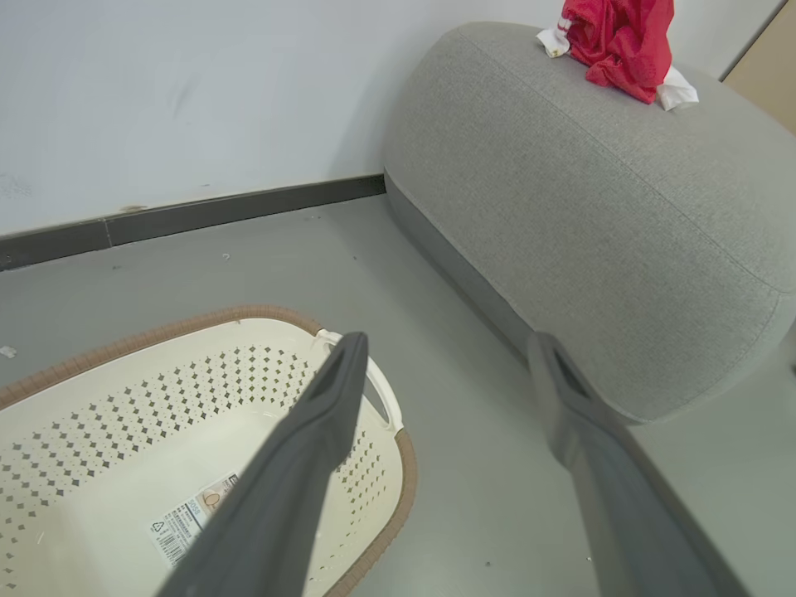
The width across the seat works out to 0.353 m.
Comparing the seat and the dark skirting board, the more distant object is the dark skirting board.
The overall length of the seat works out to 0.534 m.
